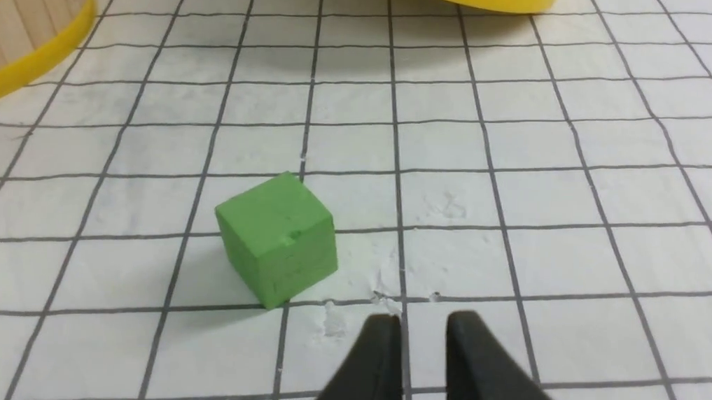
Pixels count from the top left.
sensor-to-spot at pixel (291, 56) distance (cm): 39
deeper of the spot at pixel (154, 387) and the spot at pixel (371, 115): spot at pixel (371, 115)
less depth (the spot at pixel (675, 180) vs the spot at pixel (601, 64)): spot at pixel (675, 180)
